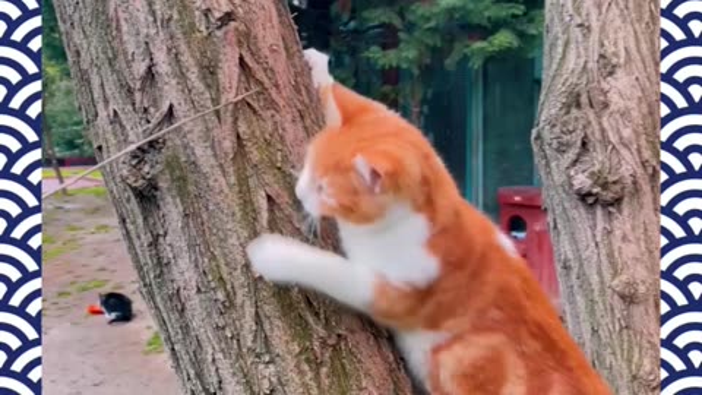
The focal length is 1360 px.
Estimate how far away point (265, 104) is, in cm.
149.4
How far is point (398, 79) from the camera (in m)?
5.07
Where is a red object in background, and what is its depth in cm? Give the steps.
Position in the image: (530, 233)
Edge pixels: (511, 187), (556, 303)
Span in the image = sqrt((556 - 511)^2 + (303 - 187)^2) = 124 px
Actual span ≈ 42.0 cm
Distance = focal length * actual span / span in the image = 1360 * 42.0 / 124 = 460.6 cm
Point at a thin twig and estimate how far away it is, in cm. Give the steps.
Position in the image: (144, 142)
Edge pixels: (41, 196), (258, 89)
Span in the image = sqrt((258 - 41)^2 + (196 - 89)^2) = 242 px
Actual span ≈ 25.7 cm
Distance = focal length * actual span / span in the image = 1360 * 25.7 / 242 = 144.4 cm
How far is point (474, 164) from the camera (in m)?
5.44
